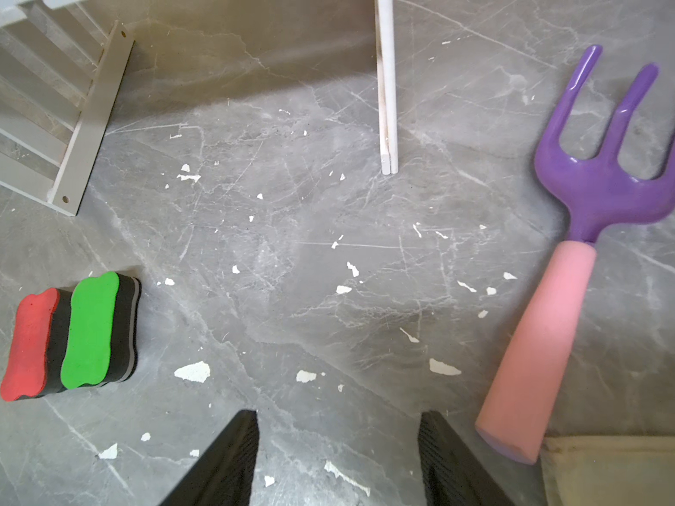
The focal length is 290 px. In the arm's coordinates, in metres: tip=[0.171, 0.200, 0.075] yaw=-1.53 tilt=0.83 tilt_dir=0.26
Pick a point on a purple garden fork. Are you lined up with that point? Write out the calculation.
Purple garden fork: pixel (604, 196)
Spot straight below the gripper: (364, 403)
Gap right in the picture ≈ 0.135 m
Gap up in the picture ≈ 0.101 m
Picture right, in the arm's axes = (cos(yaw), sin(yaw)) = (cos(-1.53), sin(-1.53)) = (0.041, -0.999)
Picture up, in the arm's axes = (-sin(yaw), cos(yaw)) = (0.999, 0.041)
Move = gap right * picture right + gap up * picture up = 0.135 * (0.041, -0.999) + 0.101 * (0.999, 0.041) = (0.106, -0.131) m
New position = tip + move = (0.171, 0.200) + (0.106, -0.131) = (0.277, 0.069) m
Distance to move = sqrt(0.106^2 + (-0.131)^2) = 0.169 m
Lined up (within 0.02 m)? 0.169 >= 0.02, so no
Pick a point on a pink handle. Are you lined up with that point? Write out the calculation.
Pink handle: pixel (512, 421)
Spot straight below the gripper: (364, 403)
Gap right in the picture ≈ 0.068 m
Gap up in the picture ≈ -0.003 m
Picture right, in the arm's axes = (cos(yaw), sin(yaw)) = (cos(-1.53), sin(-1.53)) = (0.041, -0.999)
Picture up, in the arm's axes = (-sin(yaw), cos(yaw)) = (0.999, 0.041)
Move = gap right * picture right + gap up * picture up = 0.068 * (0.041, -0.999) + (-0.003) * (0.999, 0.041) = (0.000, -0.068) m
New position = tip + move = (0.171, 0.200) + (0.000, -0.068) = (0.171, 0.132) m
Distance to move = sqrt(0.000^2 + (-0.068)^2) = 0.068 m
Lined up (within 0.02 m)? 0.068 >= 0.02, so no
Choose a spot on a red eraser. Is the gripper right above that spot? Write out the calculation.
Red eraser: pixel (43, 313)
Spot straight below the gripper: (364, 403)
Gap right in the picture ≈ -0.229 m
Gap up in the picture ≈ 0.051 m
Picture right, in the arm's axes = (cos(yaw), sin(yaw)) = (cos(-1.53), sin(-1.53)) = (0.041, -0.999)
Picture up, in the arm's axes = (-sin(yaw), cos(yaw)) = (0.999, 0.041)
Move = gap right * picture right + gap up * picture up = -0.229 * (0.041, -0.999) + 0.051 * (0.999, 0.041) = (0.042, 0.231) m
New position = tip + move = (0.171, 0.200) + (0.042, 0.231) = (0.213, 0.431) m
Distance to move = sqrt(0.042^2 + 0.231^2) = 0.235 m
Lined up (within 0.02 m)? 0.235 >= 0.02, so no
